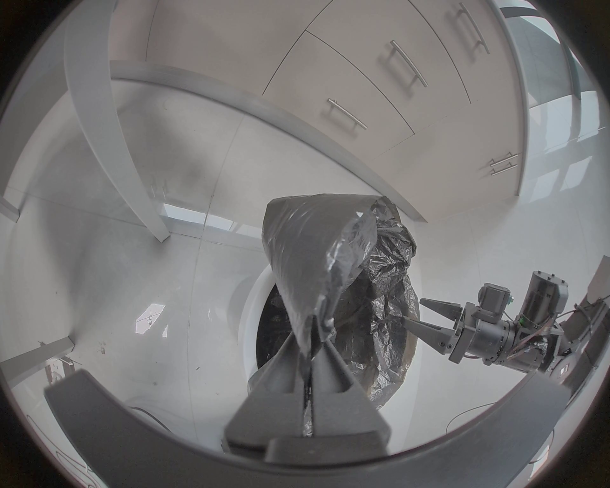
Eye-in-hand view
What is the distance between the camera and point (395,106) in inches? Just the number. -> 13.9
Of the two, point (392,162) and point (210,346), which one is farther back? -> point (392,162)
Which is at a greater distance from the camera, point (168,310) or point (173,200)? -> point (173,200)
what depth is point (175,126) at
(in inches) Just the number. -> 12.5
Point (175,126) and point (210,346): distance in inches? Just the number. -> 22.2
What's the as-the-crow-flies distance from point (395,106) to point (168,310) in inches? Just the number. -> 29.9
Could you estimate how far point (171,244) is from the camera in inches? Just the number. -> 11.2
